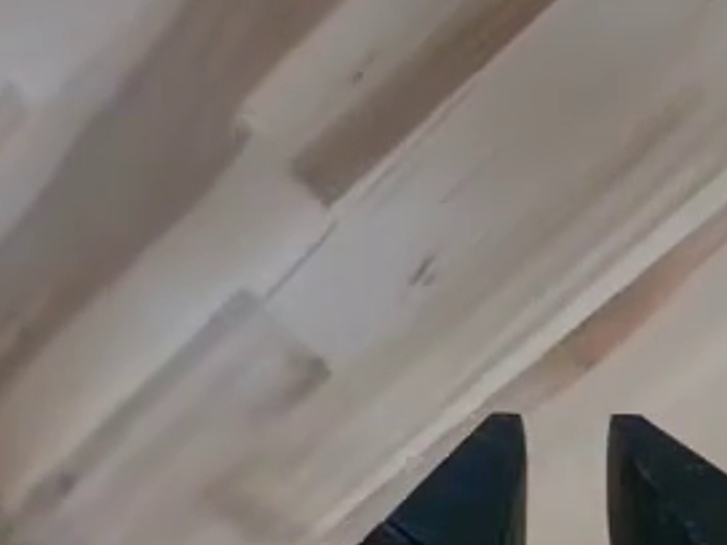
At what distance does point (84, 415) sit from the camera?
0.336 metres

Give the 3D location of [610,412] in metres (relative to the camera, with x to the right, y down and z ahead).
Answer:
(0.090, 0.051, 0.305)

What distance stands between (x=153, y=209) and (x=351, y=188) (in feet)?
0.224

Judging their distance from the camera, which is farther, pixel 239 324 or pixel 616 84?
pixel 239 324

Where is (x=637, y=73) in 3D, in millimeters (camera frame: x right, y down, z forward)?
(89, -65, 273)

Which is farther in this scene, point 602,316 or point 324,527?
point 324,527

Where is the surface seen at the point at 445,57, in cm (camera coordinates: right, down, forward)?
(2.7, -6.9, 28.1)

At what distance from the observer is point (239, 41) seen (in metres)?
0.290

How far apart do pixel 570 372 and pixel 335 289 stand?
0.089 m

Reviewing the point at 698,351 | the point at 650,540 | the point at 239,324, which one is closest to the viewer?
the point at 650,540

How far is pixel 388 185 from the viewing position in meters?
0.296

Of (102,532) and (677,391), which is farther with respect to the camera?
(102,532)

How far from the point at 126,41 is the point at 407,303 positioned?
12.5 centimetres

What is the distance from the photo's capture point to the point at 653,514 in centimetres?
7.9

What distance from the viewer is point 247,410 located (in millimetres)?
326

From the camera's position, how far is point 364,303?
308 millimetres

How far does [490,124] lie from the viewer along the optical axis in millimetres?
285

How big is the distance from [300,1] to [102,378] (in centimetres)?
15.2

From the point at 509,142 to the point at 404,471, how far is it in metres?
0.128

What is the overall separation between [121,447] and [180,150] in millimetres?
115

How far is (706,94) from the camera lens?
0.890ft

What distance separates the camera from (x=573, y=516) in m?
0.319

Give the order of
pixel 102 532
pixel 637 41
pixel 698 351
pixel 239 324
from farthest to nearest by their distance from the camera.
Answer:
1. pixel 102 532
2. pixel 239 324
3. pixel 698 351
4. pixel 637 41
